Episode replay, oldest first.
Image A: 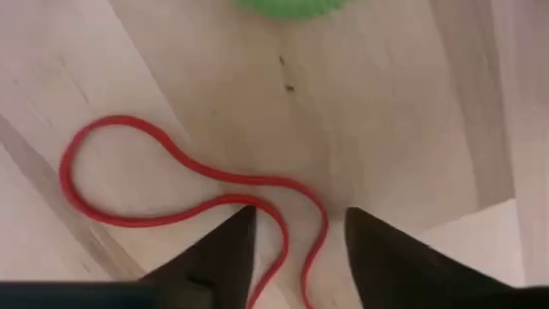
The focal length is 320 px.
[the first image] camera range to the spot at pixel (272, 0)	7.3 cm.
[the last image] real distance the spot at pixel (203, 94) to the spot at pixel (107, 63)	2.7 cm.
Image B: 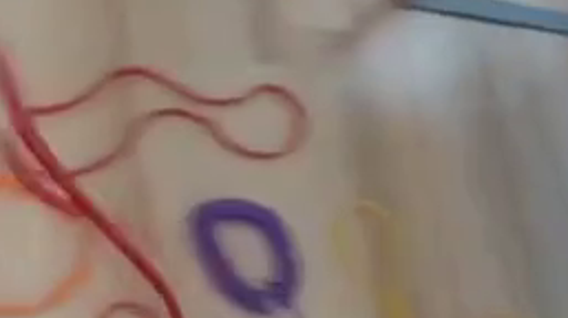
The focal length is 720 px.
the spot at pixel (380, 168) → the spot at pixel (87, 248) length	16.6 cm.
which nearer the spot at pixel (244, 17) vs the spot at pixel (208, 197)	The spot at pixel (208, 197).
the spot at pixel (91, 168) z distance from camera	29.2 cm.
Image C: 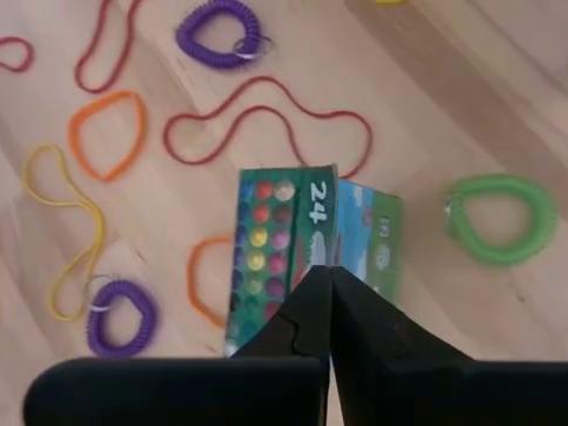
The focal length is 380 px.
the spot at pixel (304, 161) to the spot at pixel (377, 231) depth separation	3.9 cm.
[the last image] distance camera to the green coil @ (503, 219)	19.0 cm.
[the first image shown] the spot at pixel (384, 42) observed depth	8.7 cm.
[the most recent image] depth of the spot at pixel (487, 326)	19.1 cm.
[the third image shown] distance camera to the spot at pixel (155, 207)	25.2 cm.
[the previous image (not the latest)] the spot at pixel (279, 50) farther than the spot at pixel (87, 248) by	10.0 cm.
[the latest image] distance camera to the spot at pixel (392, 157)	21.0 cm.
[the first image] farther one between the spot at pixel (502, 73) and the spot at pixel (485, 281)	The spot at pixel (502, 73).
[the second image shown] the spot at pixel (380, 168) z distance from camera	38.1 cm.
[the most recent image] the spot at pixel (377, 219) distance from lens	18.7 cm.
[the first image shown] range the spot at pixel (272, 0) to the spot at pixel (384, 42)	3.4 cm.
